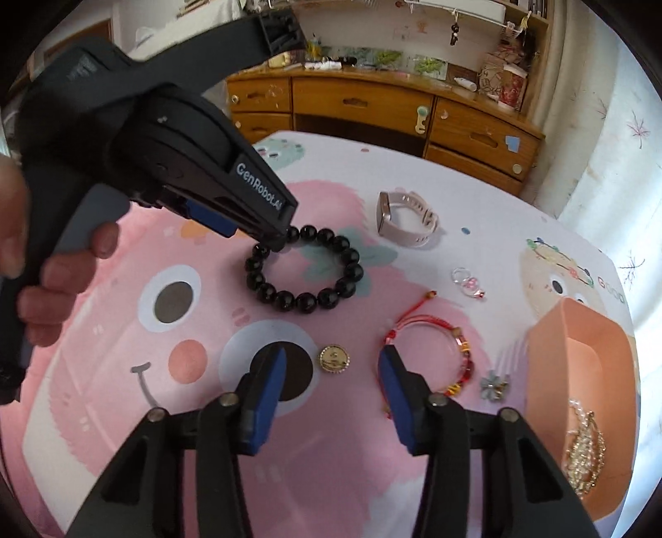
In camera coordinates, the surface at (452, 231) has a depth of 24 centimeters.
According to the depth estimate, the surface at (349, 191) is 27 centimeters from the camera.
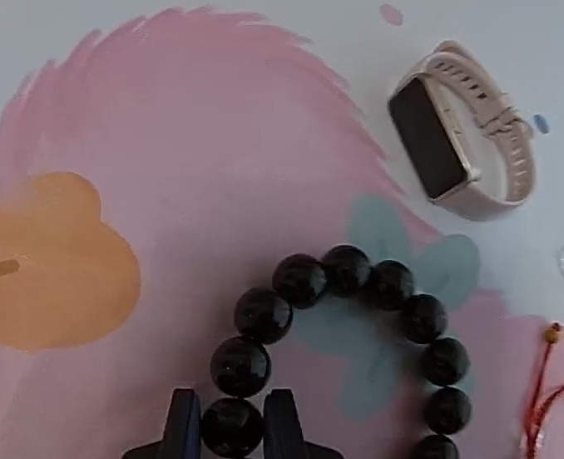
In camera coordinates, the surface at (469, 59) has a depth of 19 centimeters.
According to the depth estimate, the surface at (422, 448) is 14 centimeters from the camera.
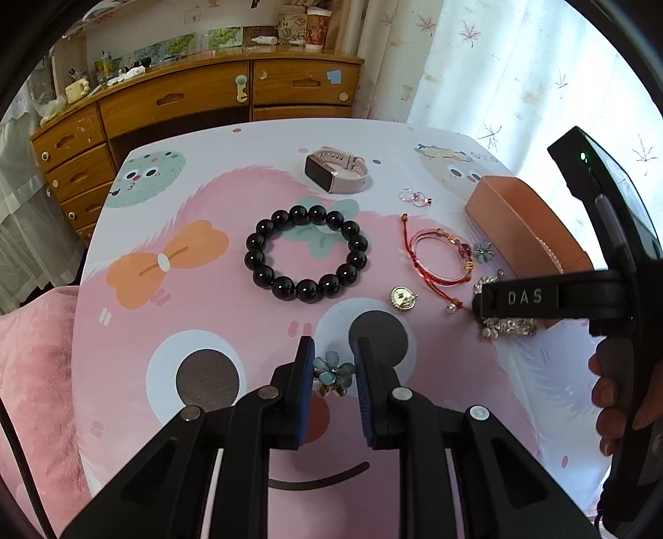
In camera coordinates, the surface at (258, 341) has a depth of 15 centimeters.
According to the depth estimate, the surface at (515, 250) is 21 centimeters from the camera.
